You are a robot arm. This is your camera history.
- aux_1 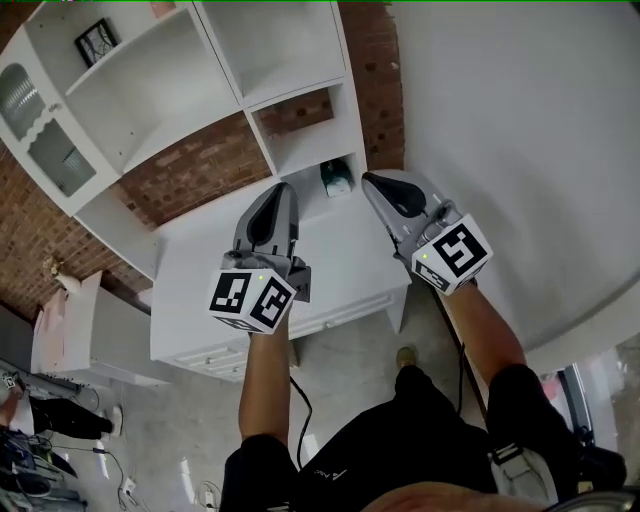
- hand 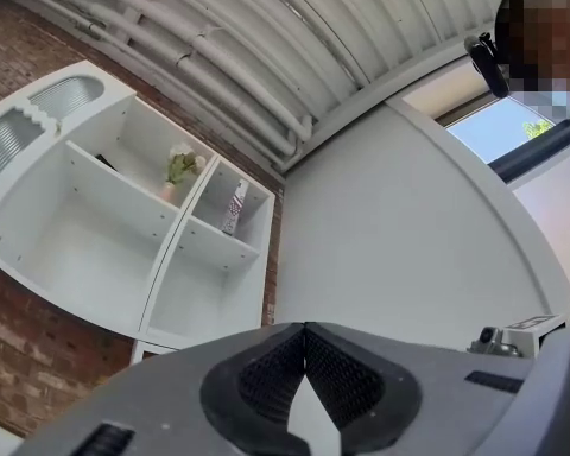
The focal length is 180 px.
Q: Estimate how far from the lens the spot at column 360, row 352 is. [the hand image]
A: Around 61 mm.
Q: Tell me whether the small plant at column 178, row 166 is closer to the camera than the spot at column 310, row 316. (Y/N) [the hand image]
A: Y.
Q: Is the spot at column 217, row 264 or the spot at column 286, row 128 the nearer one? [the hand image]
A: The spot at column 217, row 264.
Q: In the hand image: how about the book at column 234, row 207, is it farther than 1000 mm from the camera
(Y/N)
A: N.
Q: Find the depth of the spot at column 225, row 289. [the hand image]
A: Around 697 mm.
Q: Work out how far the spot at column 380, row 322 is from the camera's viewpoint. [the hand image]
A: Around 523 mm.
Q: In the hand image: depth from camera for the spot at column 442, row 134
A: Around 618 mm.
